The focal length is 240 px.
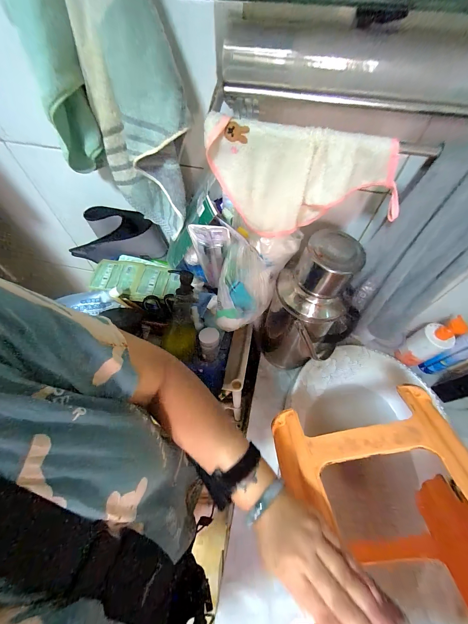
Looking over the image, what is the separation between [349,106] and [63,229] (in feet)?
2.396

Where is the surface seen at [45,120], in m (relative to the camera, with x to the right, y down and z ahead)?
(-0.348, -0.353, 0.446)

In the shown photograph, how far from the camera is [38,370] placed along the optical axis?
0.622 ft

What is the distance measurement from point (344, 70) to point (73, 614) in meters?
0.571

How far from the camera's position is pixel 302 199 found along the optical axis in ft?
1.156

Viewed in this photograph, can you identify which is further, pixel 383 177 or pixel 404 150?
pixel 383 177

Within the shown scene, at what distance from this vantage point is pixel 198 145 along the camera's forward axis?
1.445ft

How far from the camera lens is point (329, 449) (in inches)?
14.27

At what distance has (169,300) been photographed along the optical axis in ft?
1.764

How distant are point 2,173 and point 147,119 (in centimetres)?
49.9

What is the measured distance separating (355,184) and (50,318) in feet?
1.252

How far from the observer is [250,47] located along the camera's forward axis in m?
0.281

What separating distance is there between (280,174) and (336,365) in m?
0.551

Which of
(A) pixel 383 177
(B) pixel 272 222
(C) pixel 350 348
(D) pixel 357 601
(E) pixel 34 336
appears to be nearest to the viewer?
(E) pixel 34 336

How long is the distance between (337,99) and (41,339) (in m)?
0.415

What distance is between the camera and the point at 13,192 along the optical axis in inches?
24.12

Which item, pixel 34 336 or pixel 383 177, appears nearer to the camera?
pixel 34 336

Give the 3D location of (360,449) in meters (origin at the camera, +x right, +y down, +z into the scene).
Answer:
(0.184, 0.200, 0.352)

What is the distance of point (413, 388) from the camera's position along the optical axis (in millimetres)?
427

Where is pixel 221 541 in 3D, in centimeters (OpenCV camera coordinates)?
(-4.9, 87.3, 92.1)

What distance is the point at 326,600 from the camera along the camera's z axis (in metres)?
0.231

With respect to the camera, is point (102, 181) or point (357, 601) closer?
point (357, 601)

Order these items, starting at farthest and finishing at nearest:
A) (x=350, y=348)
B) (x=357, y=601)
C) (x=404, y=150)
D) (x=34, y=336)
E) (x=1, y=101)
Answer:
(x=350, y=348), (x=1, y=101), (x=404, y=150), (x=357, y=601), (x=34, y=336)
